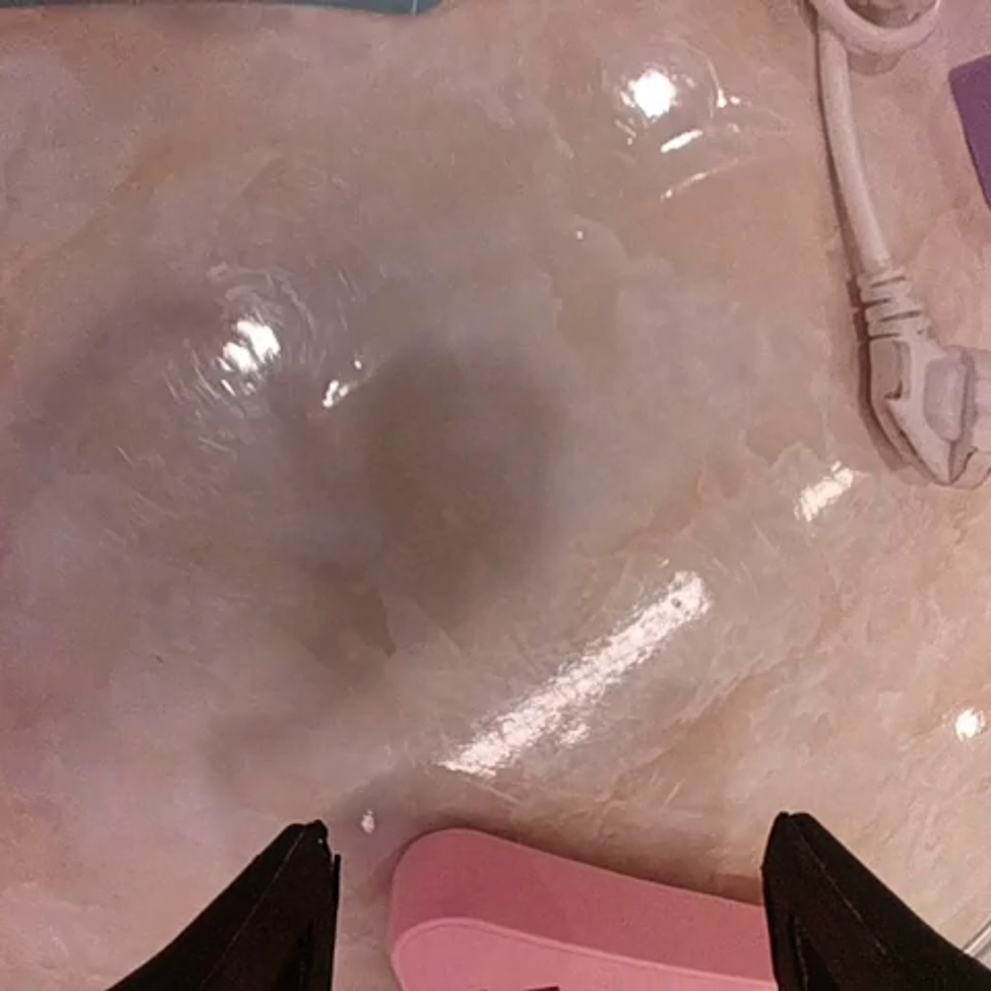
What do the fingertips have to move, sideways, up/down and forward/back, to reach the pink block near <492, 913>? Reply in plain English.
To get to the pink block near <492, 913>: 1.0 centimetres to the left, 4.3 centimetres down and 1.7 centimetres forward.
